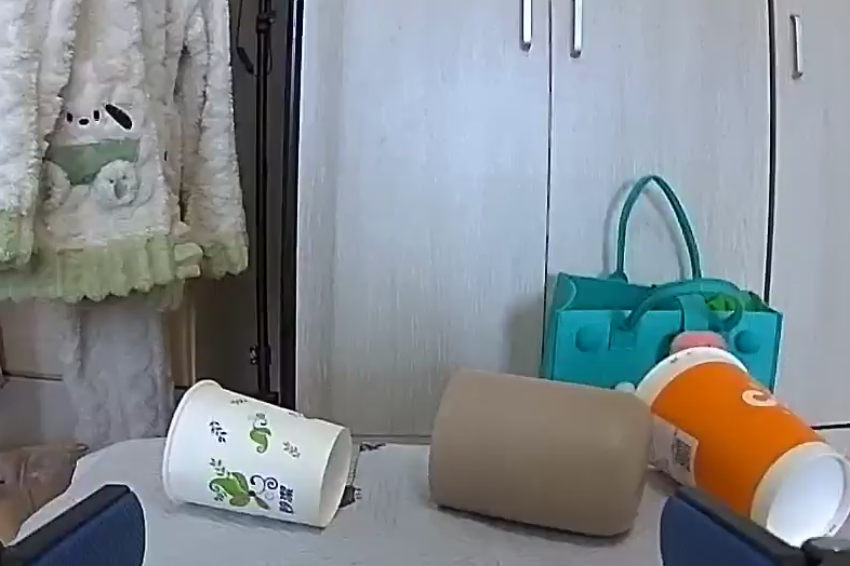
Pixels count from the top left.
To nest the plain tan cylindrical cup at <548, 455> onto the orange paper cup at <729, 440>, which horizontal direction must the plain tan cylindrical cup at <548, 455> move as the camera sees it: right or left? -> right
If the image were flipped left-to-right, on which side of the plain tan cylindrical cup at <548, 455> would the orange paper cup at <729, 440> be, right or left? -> left
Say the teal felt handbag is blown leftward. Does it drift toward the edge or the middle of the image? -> the middle
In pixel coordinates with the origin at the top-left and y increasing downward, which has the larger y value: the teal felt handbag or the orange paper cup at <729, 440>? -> the orange paper cup
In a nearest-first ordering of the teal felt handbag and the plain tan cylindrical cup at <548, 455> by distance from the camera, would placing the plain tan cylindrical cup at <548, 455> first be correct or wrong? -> correct
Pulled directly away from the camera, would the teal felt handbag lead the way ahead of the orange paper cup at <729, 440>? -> yes
